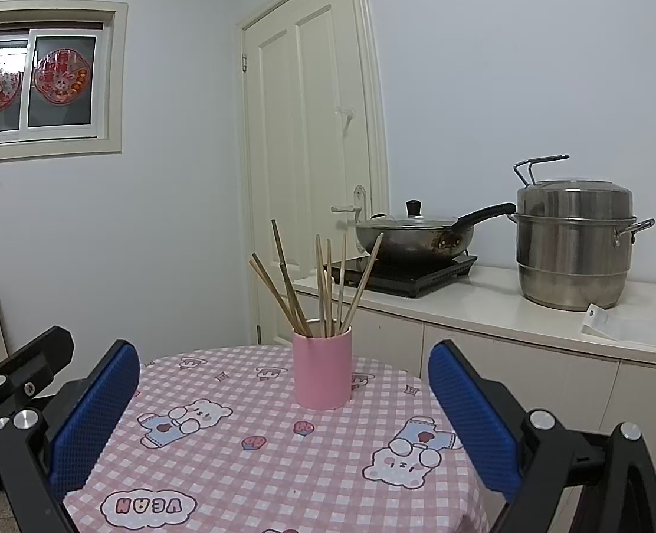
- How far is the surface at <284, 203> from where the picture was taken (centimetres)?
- roughly 170.2 centimetres
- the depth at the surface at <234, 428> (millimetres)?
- roughly 418 millimetres
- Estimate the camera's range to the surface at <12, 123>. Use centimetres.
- roughly 114.8 centimetres
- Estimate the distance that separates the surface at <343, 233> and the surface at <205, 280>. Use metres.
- roughly 0.858 metres
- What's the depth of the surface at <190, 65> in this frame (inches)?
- roughly 65.2 inches
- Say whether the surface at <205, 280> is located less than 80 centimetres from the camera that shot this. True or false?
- false
